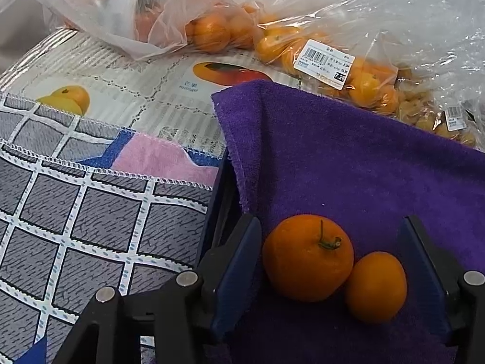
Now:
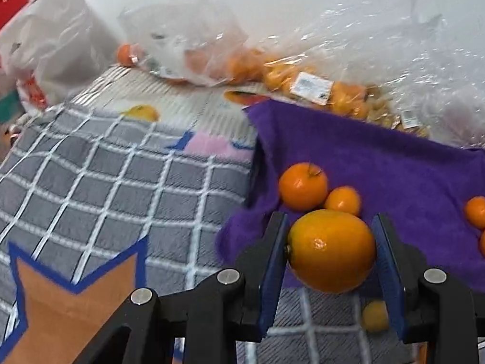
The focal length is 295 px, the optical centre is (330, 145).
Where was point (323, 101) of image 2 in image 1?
[340, 84]
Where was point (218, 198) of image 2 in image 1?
[151, 272]
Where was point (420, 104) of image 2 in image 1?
[471, 100]
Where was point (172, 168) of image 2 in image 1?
[87, 202]
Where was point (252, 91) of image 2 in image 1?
[237, 63]
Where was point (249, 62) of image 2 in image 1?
[236, 22]
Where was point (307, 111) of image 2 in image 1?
[314, 99]
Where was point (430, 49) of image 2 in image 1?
out of view
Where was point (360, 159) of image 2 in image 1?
[392, 182]
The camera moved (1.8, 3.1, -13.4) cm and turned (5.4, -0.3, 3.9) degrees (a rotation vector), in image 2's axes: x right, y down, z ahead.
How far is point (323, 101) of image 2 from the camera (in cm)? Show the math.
Match in image 1: (340, 84)
Lens distortion: small
With the camera's turn undone = (340, 84) rotated by (-5.4, 0.3, -3.9) degrees = (338, 112)
Disparity in x = 338 − 323 = 15 px
Pixels from centre = 338 − 330 = 8 px
Depth = (focal length × move right − pixels from centre × move ahead) ÷ disparity = (295 × 1.8 − 8 × (-13.4)) ÷ 15 = (531 − (-107.2)) ÷ 15 = 638.2 ÷ 15 = 42.5 cm
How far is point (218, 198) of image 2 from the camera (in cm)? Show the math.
Match in image 1: (151, 272)
Lens distortion: too large to triangulate
Depth by eye ≈ 24.0 cm
